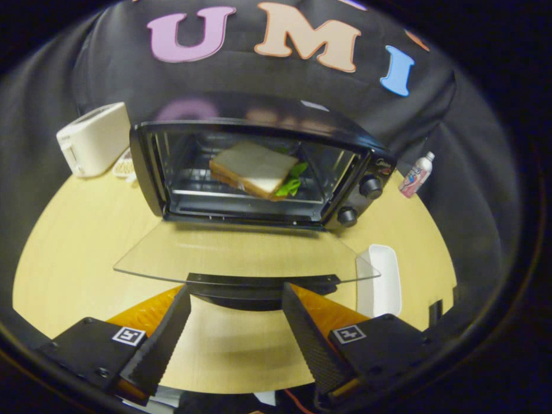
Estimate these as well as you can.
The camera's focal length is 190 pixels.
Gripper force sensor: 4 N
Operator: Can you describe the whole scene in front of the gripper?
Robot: A black toaster oven with a sandwich inside sits on a light wooden table, with its glass door lowered. A white appliance stands to the left, and a small bottle and a white tray are on the right. Dark fabric with large colourful letters hangs behind, and the two gripper fingers reach in from the bottom.
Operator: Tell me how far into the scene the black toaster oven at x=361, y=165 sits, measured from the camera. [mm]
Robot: 230 millimeters
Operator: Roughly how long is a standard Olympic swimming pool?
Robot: 50 metres
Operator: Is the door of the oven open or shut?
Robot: Open
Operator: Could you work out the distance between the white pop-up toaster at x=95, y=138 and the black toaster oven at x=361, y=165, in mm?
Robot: 514 millimeters
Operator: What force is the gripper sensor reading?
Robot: The gripper force sensor reads 4 N.
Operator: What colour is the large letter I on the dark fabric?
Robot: Blue
